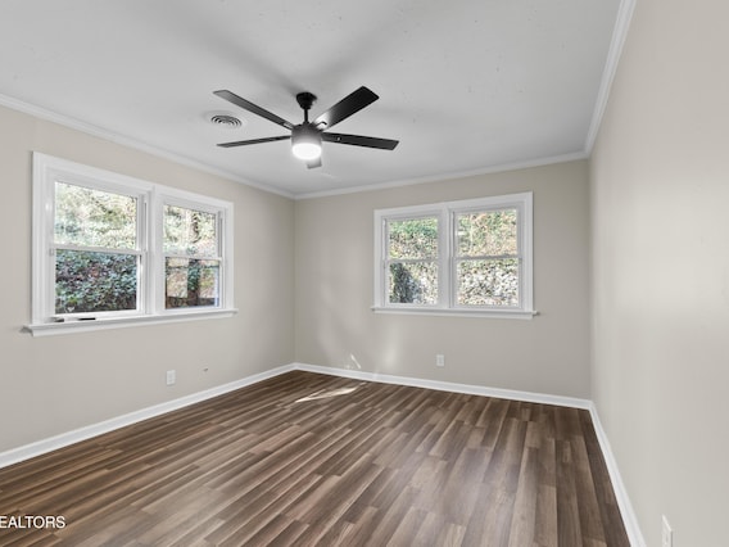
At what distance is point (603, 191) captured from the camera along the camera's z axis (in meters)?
2.84

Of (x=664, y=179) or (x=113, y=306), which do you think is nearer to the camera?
(x=664, y=179)

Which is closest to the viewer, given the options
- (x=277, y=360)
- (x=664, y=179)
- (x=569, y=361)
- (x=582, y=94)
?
(x=664, y=179)

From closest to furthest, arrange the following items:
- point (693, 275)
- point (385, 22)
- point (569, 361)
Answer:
point (693, 275), point (385, 22), point (569, 361)

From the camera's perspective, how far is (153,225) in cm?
372

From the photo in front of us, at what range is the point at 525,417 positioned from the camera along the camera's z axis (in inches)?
143

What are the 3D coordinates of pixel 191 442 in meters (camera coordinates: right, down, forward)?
(-1.42, 1.39, 3.10)

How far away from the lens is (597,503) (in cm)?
223

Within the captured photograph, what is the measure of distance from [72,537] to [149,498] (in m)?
0.40

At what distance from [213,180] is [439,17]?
10.7 feet

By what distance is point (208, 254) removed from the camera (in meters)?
4.39

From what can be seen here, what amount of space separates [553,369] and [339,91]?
136 inches

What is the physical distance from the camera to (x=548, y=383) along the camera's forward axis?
13.3ft

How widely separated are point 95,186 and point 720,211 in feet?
13.4

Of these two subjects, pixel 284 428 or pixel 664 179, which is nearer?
pixel 664 179

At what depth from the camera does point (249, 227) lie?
4.86 metres

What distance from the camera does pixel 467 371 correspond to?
4434 mm

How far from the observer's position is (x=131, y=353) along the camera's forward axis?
11.5ft

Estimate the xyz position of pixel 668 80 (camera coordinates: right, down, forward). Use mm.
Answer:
(1076, -685, 1347)

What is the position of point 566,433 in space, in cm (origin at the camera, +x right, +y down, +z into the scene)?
(173, 137, 325)

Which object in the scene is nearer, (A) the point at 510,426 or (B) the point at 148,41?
(B) the point at 148,41

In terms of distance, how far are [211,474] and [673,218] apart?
292 centimetres

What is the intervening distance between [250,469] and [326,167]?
10.3ft
